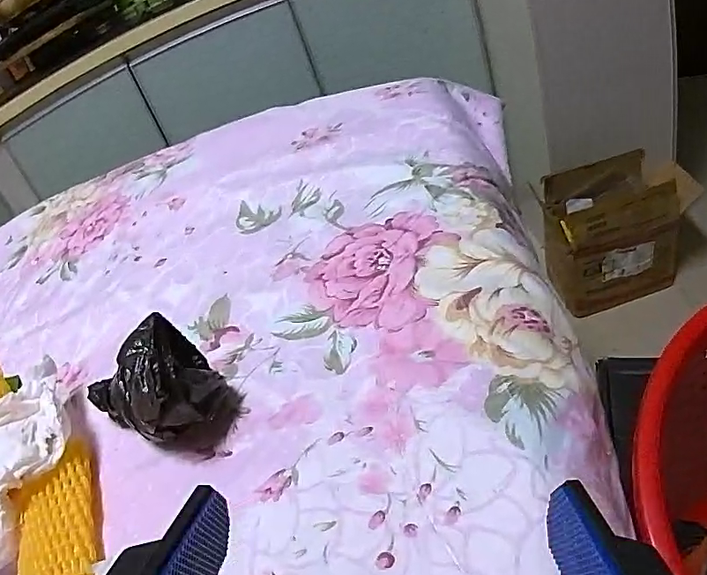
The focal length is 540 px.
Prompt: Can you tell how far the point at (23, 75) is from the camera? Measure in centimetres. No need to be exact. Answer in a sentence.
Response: I'd say 134 cm.

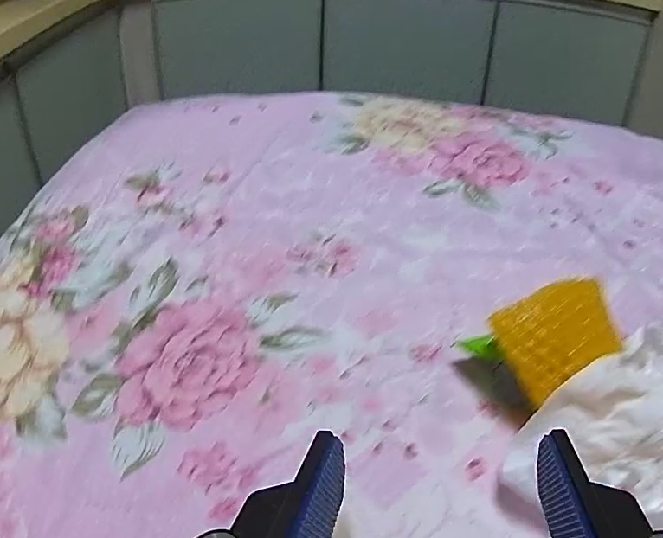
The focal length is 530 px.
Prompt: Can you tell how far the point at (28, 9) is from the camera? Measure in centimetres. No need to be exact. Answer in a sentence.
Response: I'd say 71 cm.

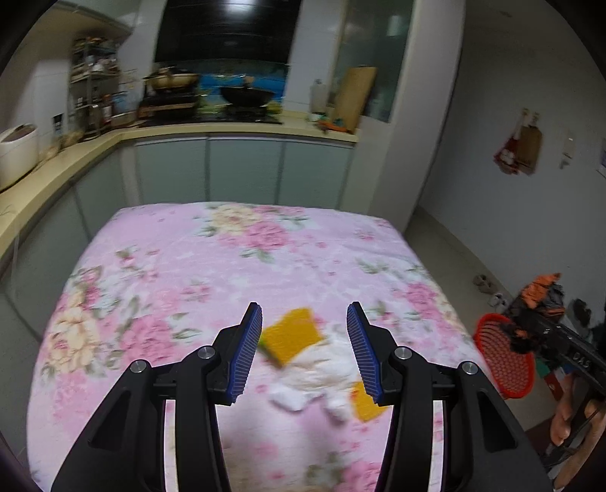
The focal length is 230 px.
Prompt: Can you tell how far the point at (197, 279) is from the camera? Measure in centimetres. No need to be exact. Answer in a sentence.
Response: I'd say 31 cm.

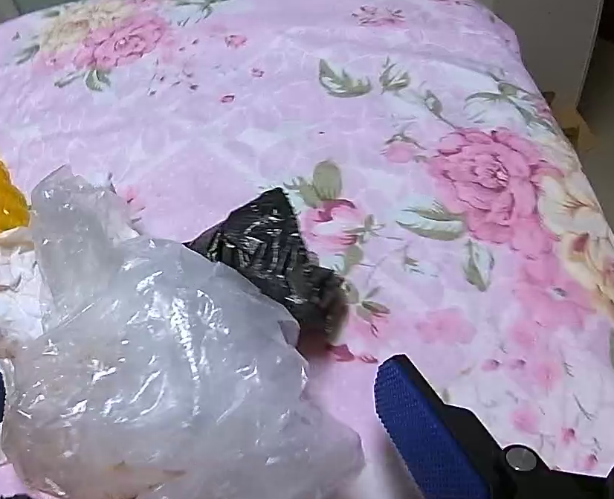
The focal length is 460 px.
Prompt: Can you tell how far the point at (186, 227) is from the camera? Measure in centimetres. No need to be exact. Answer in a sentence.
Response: I'd say 21 cm.

